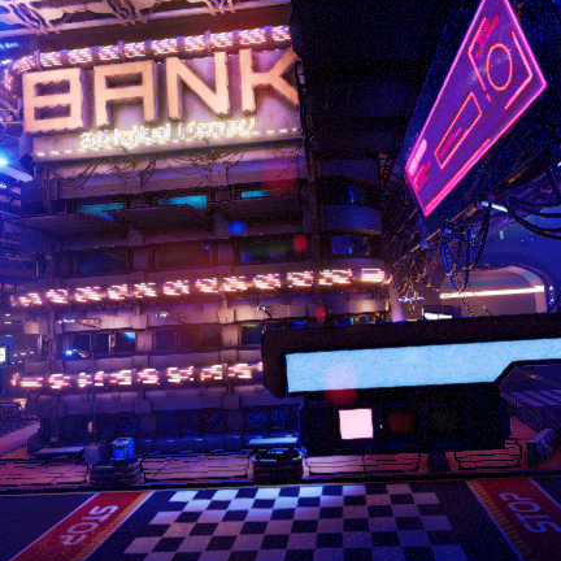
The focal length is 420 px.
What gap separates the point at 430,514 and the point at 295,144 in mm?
18660

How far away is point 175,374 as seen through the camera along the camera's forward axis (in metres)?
22.8

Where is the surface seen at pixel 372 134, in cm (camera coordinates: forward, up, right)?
(1989, 707, 448)

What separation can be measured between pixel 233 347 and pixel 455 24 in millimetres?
18152

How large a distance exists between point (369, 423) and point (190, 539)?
12.4 meters

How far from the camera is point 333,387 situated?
5.42 metres

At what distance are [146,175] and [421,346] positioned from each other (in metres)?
22.6

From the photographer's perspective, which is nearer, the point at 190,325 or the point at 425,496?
the point at 425,496

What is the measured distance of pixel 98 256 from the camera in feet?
83.8

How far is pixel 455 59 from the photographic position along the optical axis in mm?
11092

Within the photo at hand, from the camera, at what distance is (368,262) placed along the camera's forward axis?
23.3 meters

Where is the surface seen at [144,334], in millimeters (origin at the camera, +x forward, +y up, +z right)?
(24511, -3109, -7699)

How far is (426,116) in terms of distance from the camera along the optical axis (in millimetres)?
14749

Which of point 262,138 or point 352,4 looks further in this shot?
point 262,138

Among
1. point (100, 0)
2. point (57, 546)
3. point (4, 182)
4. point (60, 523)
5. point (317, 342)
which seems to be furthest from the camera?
point (4, 182)

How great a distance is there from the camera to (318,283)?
22.0 meters

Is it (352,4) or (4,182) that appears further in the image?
(4,182)

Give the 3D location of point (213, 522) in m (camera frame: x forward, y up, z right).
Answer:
(15.58, -8.99, -2.43)

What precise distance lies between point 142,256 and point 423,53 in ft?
59.6

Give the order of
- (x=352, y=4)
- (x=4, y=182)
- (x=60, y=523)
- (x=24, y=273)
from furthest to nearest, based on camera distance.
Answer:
1. (x=24, y=273)
2. (x=4, y=182)
3. (x=60, y=523)
4. (x=352, y=4)

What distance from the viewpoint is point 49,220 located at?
21.4 meters

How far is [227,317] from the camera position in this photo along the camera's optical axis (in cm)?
2328

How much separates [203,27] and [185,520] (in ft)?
92.8
